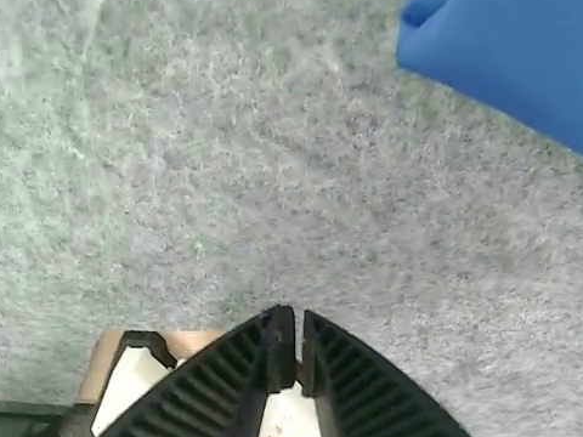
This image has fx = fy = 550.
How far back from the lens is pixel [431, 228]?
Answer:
19.4 cm
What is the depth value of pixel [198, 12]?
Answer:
16.8 cm
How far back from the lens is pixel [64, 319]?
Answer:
24.6 cm
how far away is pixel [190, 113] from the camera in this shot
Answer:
18.6 cm
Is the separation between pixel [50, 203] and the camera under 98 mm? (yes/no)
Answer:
No
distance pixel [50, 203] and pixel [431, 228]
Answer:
14.2 cm
